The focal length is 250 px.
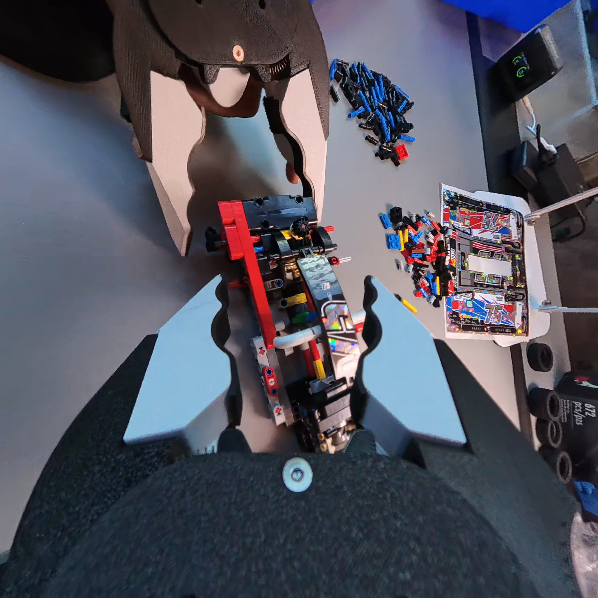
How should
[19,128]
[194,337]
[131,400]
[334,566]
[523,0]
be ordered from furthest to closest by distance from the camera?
[523,0]
[19,128]
[194,337]
[131,400]
[334,566]

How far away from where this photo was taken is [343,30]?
0.953 feet

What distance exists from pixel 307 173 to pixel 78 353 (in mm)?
196

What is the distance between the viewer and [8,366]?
14.9 centimetres

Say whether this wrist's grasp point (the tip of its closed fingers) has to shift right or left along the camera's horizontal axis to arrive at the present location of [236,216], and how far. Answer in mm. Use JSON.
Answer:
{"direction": "left", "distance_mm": 42}

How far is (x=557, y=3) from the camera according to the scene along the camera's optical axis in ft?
1.423

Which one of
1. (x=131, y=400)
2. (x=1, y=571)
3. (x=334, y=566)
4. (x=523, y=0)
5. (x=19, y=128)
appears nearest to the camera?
(x=334, y=566)

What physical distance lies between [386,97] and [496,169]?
0.234 m

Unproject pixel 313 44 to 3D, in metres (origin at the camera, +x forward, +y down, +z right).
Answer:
(0.143, -0.145, 0.008)

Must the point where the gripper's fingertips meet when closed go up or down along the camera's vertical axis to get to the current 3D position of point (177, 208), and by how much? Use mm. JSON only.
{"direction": "up", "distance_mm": 42}

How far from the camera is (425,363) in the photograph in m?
0.079

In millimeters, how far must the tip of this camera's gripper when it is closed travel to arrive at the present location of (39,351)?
167

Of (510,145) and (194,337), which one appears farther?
(510,145)

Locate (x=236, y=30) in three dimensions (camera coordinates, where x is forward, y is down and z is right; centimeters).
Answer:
(12.3, -13.1, -3.1)

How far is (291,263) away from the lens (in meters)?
0.183

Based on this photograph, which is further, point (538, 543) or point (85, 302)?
point (85, 302)

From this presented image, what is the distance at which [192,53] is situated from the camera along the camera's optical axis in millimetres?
120

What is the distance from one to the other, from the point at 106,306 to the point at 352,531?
194 mm

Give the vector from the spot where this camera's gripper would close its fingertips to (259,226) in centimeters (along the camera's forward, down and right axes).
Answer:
(2.3, -3.7, -2.8)

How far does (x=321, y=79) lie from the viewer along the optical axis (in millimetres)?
155

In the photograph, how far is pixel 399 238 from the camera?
0.290m

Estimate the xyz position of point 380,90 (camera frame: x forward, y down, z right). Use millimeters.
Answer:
(298, -248, 97)

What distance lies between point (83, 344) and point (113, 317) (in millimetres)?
24

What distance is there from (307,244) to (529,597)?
0.571ft

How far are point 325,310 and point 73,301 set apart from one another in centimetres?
16.5

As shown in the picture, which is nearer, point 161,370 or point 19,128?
point 161,370

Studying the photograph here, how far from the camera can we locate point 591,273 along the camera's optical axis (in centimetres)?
213.4
